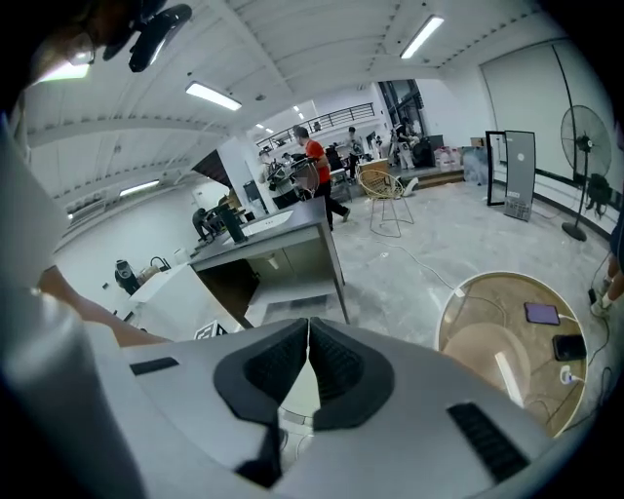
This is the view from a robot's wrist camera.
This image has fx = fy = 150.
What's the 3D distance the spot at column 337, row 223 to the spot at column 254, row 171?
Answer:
2.61 m
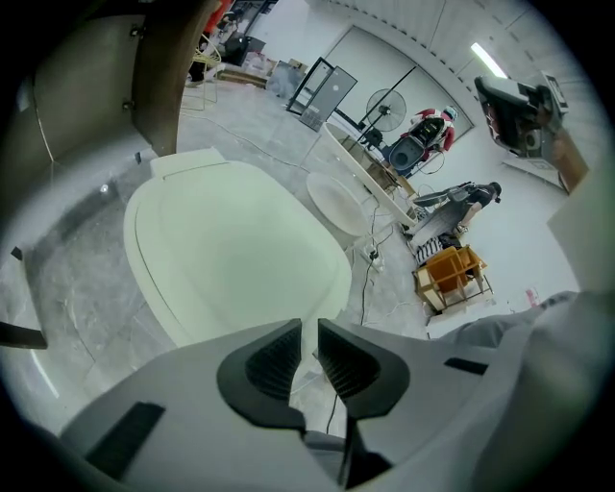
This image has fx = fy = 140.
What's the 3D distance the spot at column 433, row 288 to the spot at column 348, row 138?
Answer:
1.51 m
